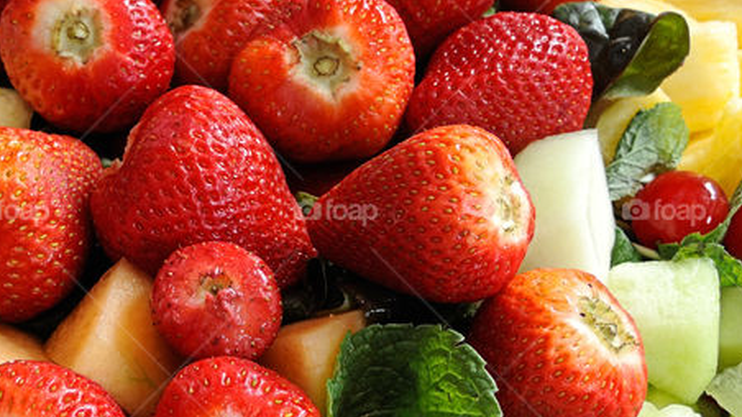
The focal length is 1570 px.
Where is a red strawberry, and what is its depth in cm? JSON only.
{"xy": [199, 187], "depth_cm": 40.3}
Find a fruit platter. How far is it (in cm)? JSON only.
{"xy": [291, 345], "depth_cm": 40.7}
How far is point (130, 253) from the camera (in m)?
0.412
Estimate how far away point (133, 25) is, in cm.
44.1
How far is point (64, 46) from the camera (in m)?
0.437
